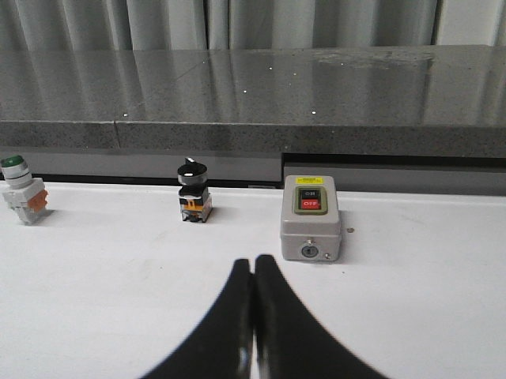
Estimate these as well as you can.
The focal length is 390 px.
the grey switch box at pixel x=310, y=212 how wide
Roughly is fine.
0.06 meters wide.
